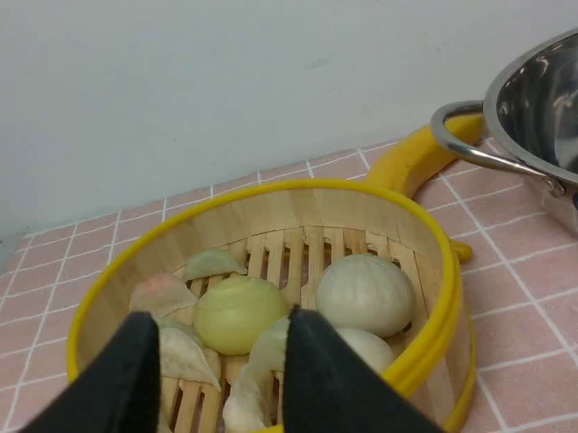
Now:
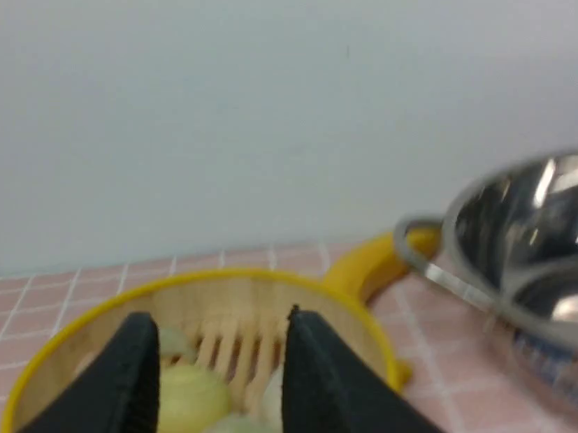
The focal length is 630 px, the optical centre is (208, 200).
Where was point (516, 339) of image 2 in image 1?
[576, 204]
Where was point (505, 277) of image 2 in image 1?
[557, 148]
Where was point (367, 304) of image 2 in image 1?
[415, 198]
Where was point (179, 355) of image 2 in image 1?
[229, 272]
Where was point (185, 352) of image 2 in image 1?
[235, 269]
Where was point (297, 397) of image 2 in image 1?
on the gripper
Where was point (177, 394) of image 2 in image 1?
[230, 304]
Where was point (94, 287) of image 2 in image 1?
[138, 223]
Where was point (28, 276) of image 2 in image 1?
[73, 223]
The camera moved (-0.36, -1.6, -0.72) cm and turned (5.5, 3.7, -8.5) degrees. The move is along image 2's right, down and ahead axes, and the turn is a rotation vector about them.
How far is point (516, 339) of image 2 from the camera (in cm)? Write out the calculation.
Same point in image 1: (576, 204)
Lens distortion: small
With the camera's turn undone = (576, 204) rotated by (-5.5, -3.7, 8.5) degrees = (518, 314)
Parallax in y = 314 - 339 = -25 px
Pixels from centre = 314 - 200 = 114 px
Depth = (focal length * move down - pixels from centre * move ahead) / parallax = (630 * (-1.6) - 114 * (-0.72)) / (-25) = (-1008 - (-82.08)) / (-25) = -925.92 / (-25) = 37.0 cm
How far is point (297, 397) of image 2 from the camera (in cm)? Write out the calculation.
Same point in image 1: it moves with the camera, so can't triangulate
Estimated depth ~ 10.3 cm
